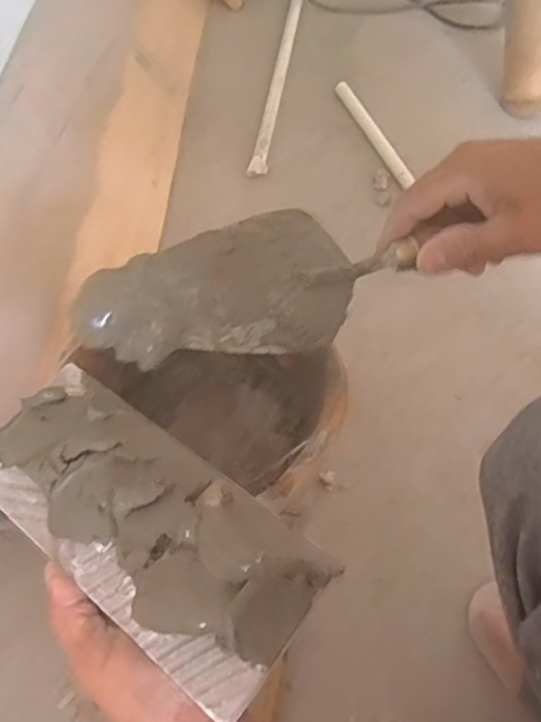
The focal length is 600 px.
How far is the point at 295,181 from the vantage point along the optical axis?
0.81 m

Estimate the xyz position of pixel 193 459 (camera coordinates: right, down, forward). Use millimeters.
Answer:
(-44, 57, 344)

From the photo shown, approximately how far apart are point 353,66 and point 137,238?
43.9 centimetres

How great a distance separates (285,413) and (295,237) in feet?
0.72

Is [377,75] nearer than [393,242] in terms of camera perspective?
No

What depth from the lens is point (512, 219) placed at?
0.33 meters

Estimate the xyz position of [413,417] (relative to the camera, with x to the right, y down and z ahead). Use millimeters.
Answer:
(158, 62, 653)

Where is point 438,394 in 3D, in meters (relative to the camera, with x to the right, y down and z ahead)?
(0.192, 0.038, 0.675)

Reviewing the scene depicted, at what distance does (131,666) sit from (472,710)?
15.06 inches

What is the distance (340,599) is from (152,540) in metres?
0.34

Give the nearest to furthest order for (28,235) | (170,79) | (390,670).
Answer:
(390,670), (28,235), (170,79)

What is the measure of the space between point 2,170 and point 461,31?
2.420ft

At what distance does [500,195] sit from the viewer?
0.33m

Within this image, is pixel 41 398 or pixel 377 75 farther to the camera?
pixel 377 75

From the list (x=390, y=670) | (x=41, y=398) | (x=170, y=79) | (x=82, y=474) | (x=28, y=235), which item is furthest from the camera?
(x=170, y=79)

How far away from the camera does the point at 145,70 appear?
2.750ft

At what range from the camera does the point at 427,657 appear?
55.4cm

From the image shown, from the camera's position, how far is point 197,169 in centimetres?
83.0

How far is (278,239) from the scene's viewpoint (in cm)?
38.6

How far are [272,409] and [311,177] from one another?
0.39 meters

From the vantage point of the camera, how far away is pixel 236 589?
0.28 meters

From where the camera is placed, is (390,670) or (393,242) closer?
(393,242)

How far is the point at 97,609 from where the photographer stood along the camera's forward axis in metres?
0.31
